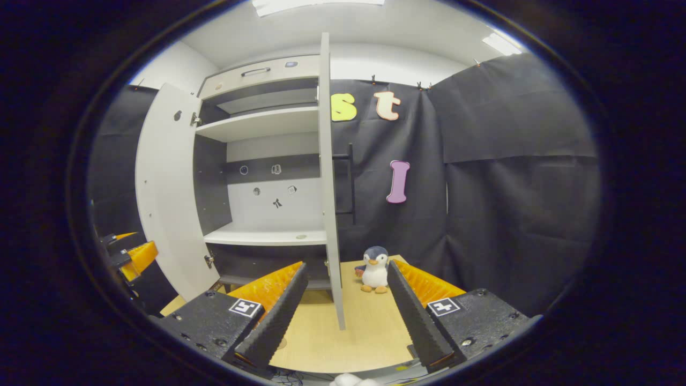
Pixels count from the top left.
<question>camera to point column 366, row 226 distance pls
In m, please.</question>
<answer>It's about 1.033 m away.</answer>
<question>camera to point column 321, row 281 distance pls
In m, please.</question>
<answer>It's about 0.613 m away.</answer>
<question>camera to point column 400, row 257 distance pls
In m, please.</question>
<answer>It's about 1.003 m away.</answer>
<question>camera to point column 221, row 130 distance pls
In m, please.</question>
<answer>It's about 0.484 m away.</answer>
